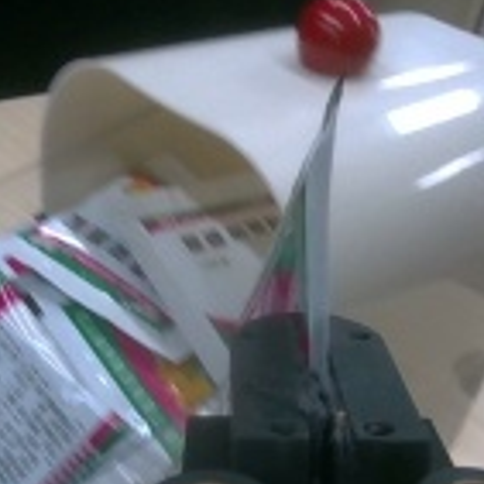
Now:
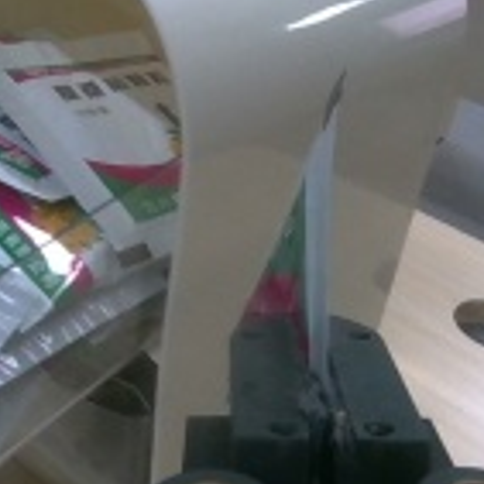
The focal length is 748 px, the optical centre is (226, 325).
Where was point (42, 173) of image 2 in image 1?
[168, 326]
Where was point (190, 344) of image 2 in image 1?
hidden
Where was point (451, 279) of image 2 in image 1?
out of view
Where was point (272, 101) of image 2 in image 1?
[385, 284]
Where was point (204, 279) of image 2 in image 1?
hidden
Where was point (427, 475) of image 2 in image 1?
on the gripper
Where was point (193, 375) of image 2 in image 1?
out of view
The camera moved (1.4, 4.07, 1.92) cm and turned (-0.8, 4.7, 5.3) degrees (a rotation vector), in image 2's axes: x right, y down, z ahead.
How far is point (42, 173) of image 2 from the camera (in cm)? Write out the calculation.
Same point in image 1: (168, 326)
Lens distortion: small
Corrected for the turn = (168, 326) rotated by (0.8, -4.7, -5.3) degrees = (106, 324)
Shift in y = 324 - 173 = 151 px
Pixels from centre = 324 - 325 = -1 px
Depth = (focal length × move down - pixels from centre × move ahead) / shift = (748 × 4.07 - (-1) × 1.92) / 151 = (3044.36 - (-1.92)) / 151 = 3046.28 / 151 = 20.2 cm
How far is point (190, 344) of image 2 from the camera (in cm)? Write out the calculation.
Same point in image 1: hidden, so can't triangulate
Depth ≈ 22.1 cm
